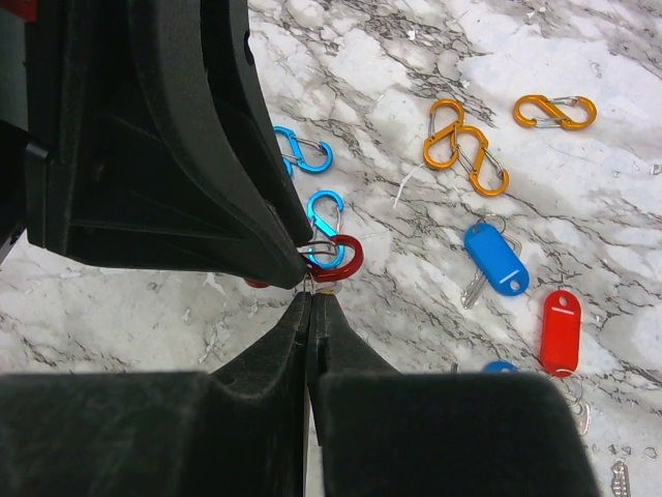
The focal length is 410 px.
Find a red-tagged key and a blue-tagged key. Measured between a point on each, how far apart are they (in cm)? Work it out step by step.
Red-tagged key: at (562, 318), depth ≈ 22.9 cm
Blue-tagged key: at (488, 249), depth ≈ 24.2 cm
Offset across the image ≈ 5.4 cm
Depth offset = 24.2 − 22.9 = 1.3 cm
Distance = √(offset across the image² + depth offset²) = √(5.4² + 1.3²) = 5.6 cm
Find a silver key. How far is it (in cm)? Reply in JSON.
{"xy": [472, 292], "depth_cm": 24.1}
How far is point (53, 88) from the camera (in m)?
0.070
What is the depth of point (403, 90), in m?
0.281
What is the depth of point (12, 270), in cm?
27.0
